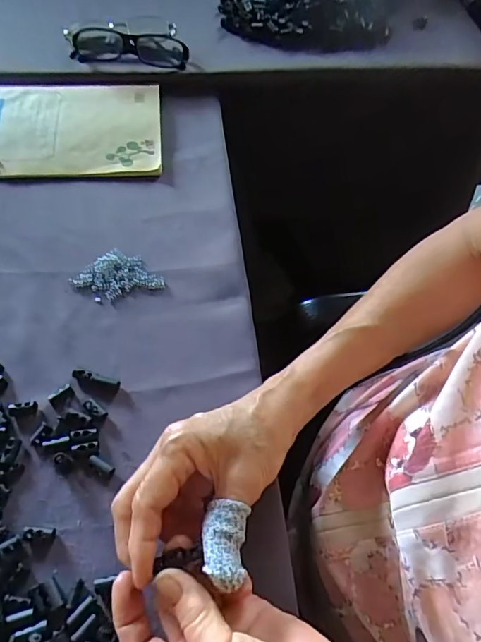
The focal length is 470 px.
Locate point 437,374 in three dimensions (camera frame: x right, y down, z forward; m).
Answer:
(0.126, 0.034, 0.297)

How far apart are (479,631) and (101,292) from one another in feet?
1.11

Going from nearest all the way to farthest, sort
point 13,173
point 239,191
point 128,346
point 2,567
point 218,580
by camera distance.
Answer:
point 218,580 < point 2,567 < point 128,346 < point 13,173 < point 239,191

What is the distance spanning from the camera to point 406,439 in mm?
288

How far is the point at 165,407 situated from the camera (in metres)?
0.35

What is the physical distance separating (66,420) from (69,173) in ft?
0.87

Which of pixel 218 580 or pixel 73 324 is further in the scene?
pixel 73 324

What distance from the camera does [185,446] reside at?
257 millimetres

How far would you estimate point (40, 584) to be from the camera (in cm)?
28.0

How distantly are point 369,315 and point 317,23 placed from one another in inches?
18.46

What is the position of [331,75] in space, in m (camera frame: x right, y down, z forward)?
(0.112, -0.300, 0.570)

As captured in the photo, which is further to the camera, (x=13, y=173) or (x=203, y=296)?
(x=13, y=173)

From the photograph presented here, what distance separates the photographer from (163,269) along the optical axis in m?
0.42

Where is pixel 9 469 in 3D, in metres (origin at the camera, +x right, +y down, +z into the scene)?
(-0.155, 0.100, 0.313)

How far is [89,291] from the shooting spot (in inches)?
15.68

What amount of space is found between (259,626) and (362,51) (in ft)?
2.09

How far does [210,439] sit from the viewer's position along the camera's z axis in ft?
0.86

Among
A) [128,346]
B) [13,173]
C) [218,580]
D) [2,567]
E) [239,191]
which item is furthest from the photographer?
[239,191]

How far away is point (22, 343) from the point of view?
370mm

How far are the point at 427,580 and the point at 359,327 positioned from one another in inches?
6.10

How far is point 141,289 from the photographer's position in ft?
1.32

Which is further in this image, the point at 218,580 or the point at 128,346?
the point at 128,346

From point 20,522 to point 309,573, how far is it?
0.21 m
